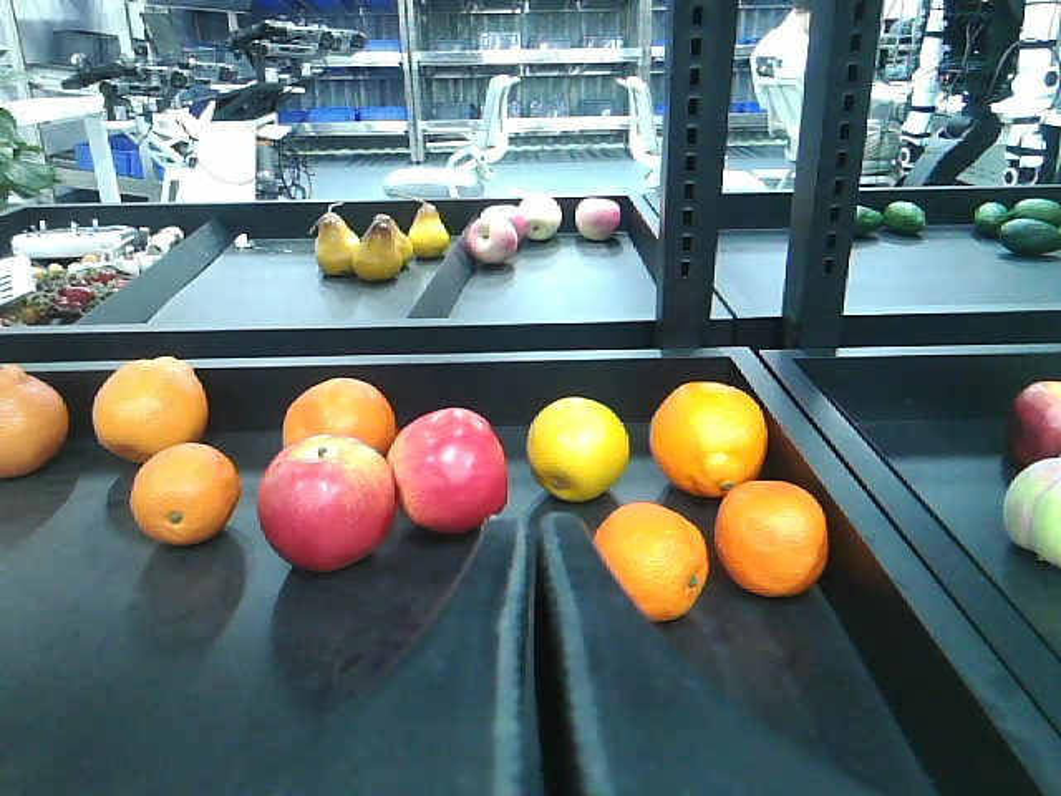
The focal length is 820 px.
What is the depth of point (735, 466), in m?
0.64
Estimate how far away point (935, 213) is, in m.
1.56
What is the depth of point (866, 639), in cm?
49.6
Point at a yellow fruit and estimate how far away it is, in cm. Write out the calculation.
Location: (576, 438)
Edge pixels: (554, 401), (600, 493)
Size in pixels = sqrt((600 - 554)**2 + (493 - 401)**2) = 103 px
Actual size ~ 8.3 cm
Depth = focal length * actual size / size in pixels = 820 * 8.3 / 103 = 66.1 cm
